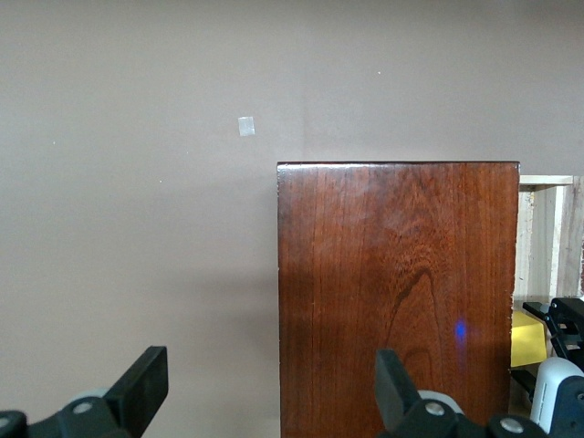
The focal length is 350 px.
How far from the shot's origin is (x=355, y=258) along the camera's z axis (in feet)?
1.245

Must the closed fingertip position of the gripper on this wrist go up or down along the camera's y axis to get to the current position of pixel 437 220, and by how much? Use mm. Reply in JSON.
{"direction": "up", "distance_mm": 65}

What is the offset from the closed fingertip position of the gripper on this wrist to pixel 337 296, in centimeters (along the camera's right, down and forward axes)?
(5.6, 1.7, 21.8)

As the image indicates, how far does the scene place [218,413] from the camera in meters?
0.617

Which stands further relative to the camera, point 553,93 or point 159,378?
point 553,93

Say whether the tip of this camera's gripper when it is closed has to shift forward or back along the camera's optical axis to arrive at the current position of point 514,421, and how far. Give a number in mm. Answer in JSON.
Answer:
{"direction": "back", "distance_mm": 69}

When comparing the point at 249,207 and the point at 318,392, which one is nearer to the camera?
the point at 318,392

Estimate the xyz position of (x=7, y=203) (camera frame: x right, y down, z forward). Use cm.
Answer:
(-48.1, -3.2, 58.8)

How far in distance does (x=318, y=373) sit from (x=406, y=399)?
29.8 centimetres

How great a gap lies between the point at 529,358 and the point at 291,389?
29.2 centimetres

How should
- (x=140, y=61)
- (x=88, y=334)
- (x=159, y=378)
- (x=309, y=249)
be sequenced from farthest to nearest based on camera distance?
(x=88, y=334) > (x=140, y=61) > (x=309, y=249) > (x=159, y=378)

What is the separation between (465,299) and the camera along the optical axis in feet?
1.259

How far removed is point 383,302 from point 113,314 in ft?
1.536

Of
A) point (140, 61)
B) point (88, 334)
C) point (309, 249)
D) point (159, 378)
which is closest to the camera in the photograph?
point (159, 378)

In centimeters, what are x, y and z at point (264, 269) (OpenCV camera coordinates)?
(-5.2, 7.8, 59.6)

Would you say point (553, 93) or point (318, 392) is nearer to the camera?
point (318, 392)

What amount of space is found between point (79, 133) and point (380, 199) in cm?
50.3

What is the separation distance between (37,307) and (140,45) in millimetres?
476

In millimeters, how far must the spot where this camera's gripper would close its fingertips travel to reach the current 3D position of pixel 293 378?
251

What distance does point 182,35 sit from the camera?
56.4 cm

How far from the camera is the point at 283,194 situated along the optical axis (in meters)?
0.376

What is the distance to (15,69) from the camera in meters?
0.569

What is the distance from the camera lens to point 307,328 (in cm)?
38.6

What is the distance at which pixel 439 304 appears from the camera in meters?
0.384

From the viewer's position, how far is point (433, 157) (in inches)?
22.79

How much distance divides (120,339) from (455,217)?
1.855 ft

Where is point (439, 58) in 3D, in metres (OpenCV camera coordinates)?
(0.233, -0.265, 0.567)
